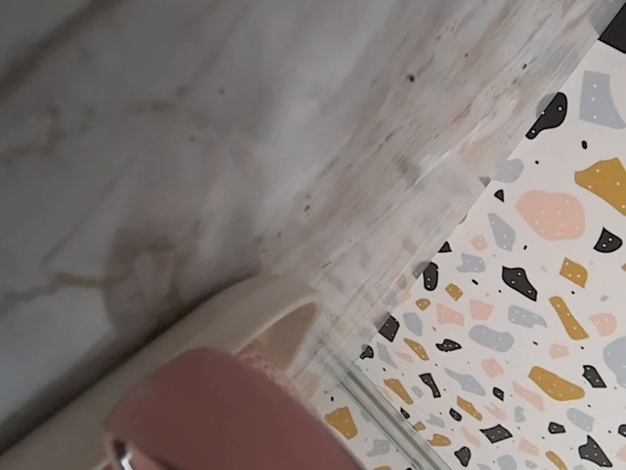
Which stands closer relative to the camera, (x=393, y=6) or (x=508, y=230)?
(x=393, y=6)

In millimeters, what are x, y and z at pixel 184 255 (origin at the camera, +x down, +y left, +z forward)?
(4, 23, 109)

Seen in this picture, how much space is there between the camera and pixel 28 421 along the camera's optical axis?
0.363ft

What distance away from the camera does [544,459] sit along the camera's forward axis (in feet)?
2.205

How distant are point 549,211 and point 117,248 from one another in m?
0.459

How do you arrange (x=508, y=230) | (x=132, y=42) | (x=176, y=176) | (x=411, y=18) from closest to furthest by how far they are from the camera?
(x=132, y=42) < (x=176, y=176) < (x=411, y=18) < (x=508, y=230)

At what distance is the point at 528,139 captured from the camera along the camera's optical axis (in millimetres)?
459

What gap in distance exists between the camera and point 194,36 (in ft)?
0.224

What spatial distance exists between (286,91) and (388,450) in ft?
2.847

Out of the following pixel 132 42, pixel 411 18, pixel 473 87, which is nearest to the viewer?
pixel 132 42

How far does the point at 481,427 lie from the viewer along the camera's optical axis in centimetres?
73.8

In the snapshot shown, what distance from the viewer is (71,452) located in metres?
0.106

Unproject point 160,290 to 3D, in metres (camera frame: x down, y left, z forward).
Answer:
(0.010, 0.028, 0.112)

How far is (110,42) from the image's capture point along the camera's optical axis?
6.0 cm

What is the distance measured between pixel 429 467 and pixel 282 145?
856 mm

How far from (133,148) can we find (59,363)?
0.046m

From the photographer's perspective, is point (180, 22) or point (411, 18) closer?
point (180, 22)

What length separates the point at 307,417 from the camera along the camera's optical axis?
0.081 meters

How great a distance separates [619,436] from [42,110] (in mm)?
642

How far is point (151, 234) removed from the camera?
0.309 ft

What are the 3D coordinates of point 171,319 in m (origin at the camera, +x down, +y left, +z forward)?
(0.017, 0.029, 0.126)

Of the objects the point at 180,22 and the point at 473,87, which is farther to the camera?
the point at 473,87

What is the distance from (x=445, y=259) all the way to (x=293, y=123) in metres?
0.536
